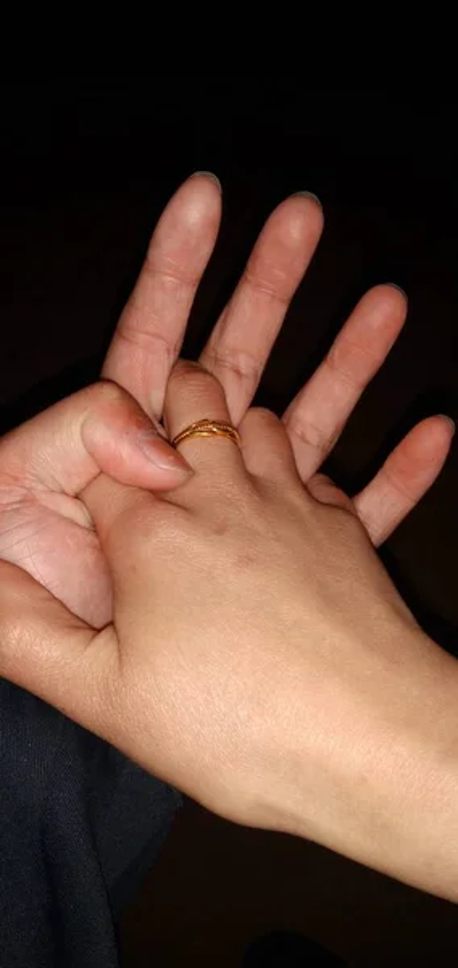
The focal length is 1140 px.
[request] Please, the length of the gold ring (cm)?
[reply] 1.9 centimeters
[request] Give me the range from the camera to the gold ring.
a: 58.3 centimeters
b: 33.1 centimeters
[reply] b
